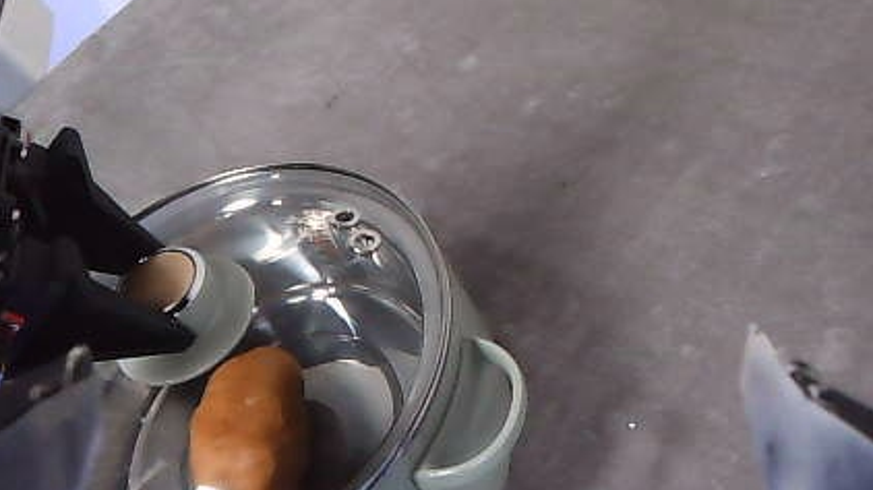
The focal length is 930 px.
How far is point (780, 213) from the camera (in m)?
0.575
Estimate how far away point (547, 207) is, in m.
0.633
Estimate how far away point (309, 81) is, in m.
0.805
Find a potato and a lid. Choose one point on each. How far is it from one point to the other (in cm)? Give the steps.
Potato: pixel (251, 416), depth ≈ 46.2 cm
Lid: pixel (352, 286), depth ≈ 52.6 cm
Difference in the image plane ≈ 7.3 cm
Depth difference = 52.6 − 46.2 = 6.4 cm
Total distance = √(difference in the image plane² + depth difference²) = √(7.3² + 6.4²) = 9.7 cm
